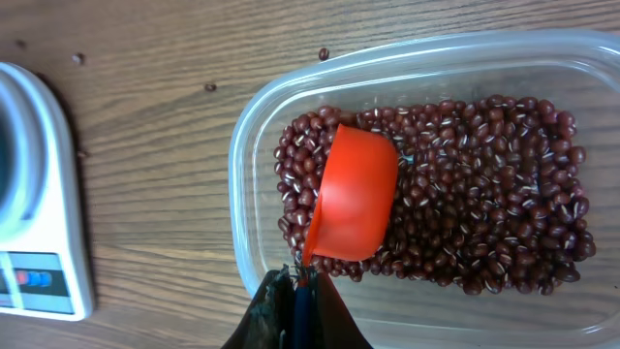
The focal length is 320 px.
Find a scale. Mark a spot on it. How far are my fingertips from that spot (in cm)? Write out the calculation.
Where the fingertips would meet: pixel (306, 288), depth ~ 9.5 cm
Scale: pixel (46, 289), depth ~ 26.3 cm
Ahead = object depth - fingertip depth = 26.3 - 9.5 = 16.8 cm
Right of the fingertips ~ -22.1 cm
Down from the fingertips ~ 6.3 cm
Distance = sqrt(ahead**2 + right**2 + down**2) = sqrt(16.8**2 + (-22.1)**2 + 6.3**2) = 28.5 cm
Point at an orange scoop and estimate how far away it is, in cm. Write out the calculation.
Location: (358, 183)
Opposite edges: (339, 258), (373, 133)
Span in the image = sqrt((373 - 339)**2 + (258 - 133)**2) = 130 px
Physical span ~ 5.6 cm
Distance from the camera = focal length * physical span / span in the image = 320 * 5.6 / 130 = 13.8 cm
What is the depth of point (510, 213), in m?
0.14
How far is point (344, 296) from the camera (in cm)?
20.2
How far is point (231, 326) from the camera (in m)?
0.23
